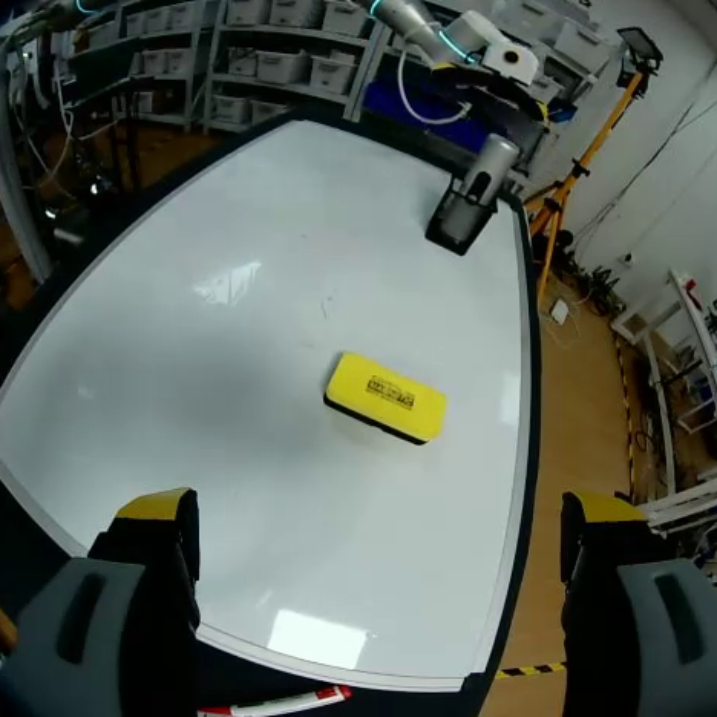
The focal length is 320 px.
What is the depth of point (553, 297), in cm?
196.7
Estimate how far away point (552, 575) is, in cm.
100.9
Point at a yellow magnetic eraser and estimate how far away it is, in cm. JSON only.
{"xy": [366, 391], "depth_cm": 28.9}
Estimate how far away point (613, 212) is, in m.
1.89
